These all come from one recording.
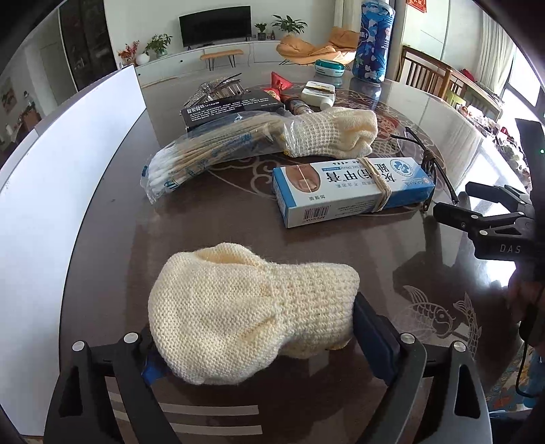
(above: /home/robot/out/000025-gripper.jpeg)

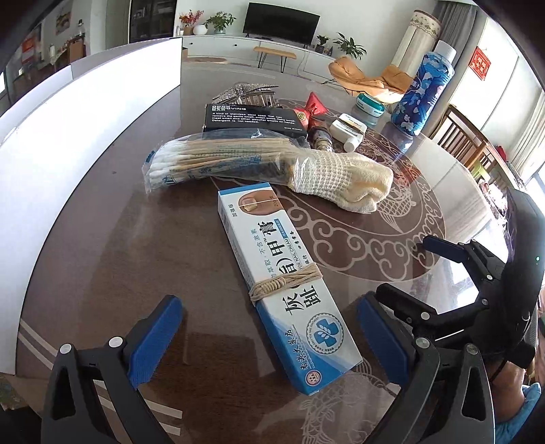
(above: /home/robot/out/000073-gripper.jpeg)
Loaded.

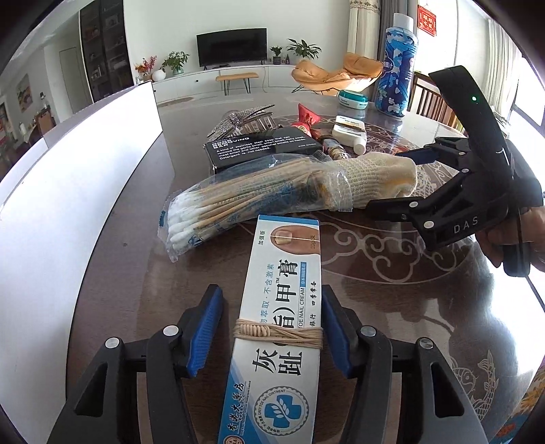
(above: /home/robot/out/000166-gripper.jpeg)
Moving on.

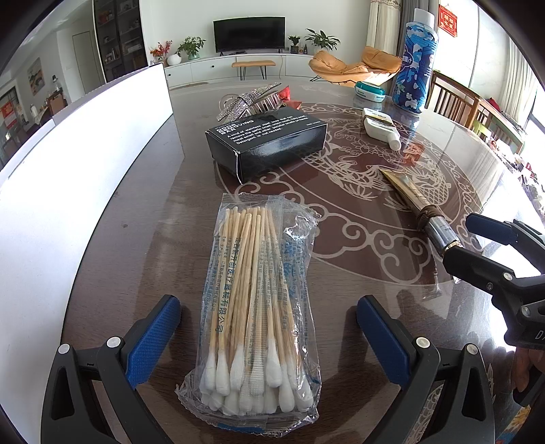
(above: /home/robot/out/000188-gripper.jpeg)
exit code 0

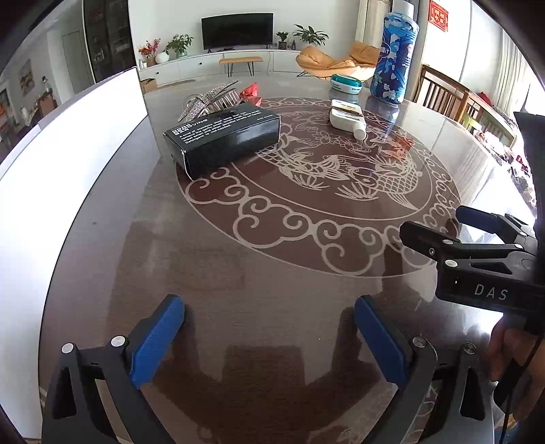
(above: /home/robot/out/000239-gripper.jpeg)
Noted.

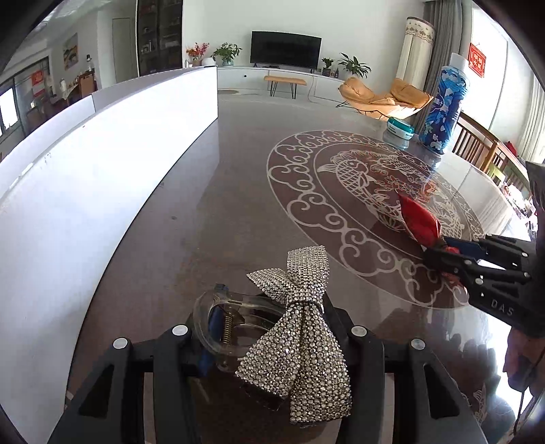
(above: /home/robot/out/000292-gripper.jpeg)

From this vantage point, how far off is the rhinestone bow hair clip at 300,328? 73 mm.
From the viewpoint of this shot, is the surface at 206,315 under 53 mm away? No.
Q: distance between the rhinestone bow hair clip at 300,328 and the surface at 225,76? 3019 mm.
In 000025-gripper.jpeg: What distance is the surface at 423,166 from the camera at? 172 mm.
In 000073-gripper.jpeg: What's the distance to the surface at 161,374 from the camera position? 95 mm.
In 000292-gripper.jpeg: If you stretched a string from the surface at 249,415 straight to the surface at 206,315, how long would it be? 63 mm.
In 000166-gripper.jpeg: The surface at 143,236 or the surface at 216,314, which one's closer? The surface at 216,314.
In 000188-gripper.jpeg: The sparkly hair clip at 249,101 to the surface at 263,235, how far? 160 mm.
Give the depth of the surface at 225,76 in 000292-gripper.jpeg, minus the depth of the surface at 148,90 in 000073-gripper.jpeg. 1926 mm.
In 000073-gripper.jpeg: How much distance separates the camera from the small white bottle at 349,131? 261 mm.
